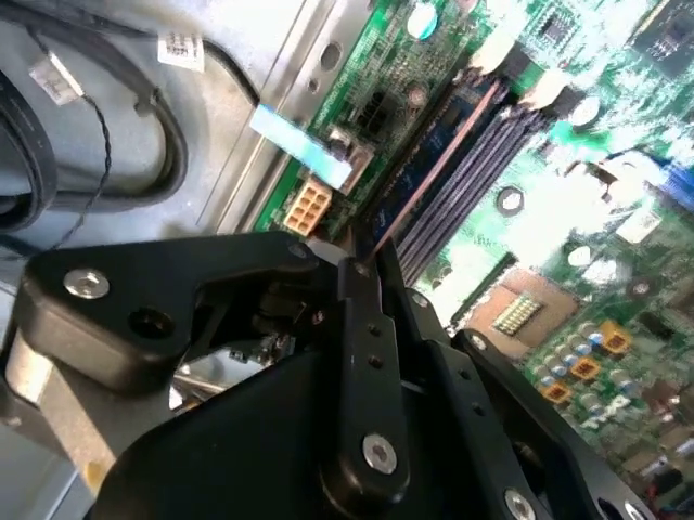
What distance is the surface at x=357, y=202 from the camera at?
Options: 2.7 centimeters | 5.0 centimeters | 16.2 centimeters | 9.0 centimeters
16.2 centimeters
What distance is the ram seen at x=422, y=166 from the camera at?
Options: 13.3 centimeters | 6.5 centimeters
13.3 centimeters
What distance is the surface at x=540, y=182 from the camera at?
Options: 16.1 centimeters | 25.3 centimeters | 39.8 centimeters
16.1 centimeters
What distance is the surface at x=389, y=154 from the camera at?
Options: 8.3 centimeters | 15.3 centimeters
15.3 centimeters
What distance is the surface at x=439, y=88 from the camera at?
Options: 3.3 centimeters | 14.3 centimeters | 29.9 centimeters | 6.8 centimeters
14.3 centimeters
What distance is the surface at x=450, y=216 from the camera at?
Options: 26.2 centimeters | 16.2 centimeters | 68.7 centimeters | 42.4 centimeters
16.2 centimeters
